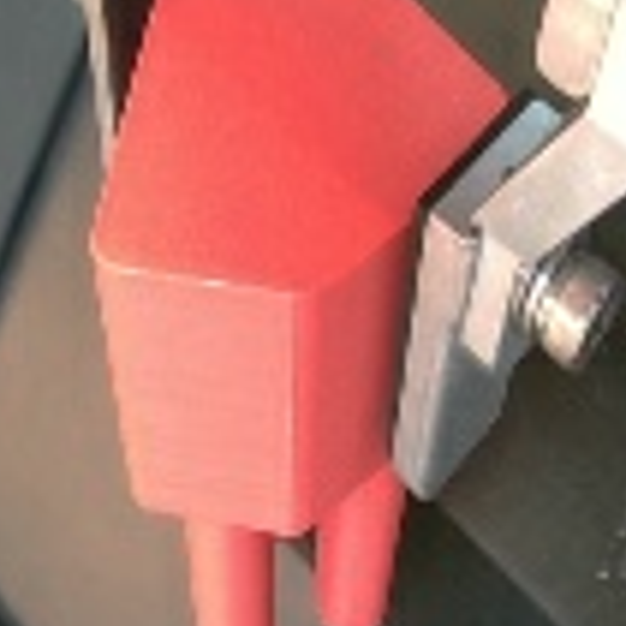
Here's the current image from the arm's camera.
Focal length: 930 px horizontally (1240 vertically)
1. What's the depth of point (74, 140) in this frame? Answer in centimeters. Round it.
Roughly 37 centimeters.
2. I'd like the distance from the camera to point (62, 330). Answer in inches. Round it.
Close to 14 inches.
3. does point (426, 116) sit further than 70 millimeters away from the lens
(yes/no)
Yes.
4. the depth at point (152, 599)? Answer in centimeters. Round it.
Depth: 35 centimeters.
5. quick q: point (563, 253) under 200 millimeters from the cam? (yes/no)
Yes.
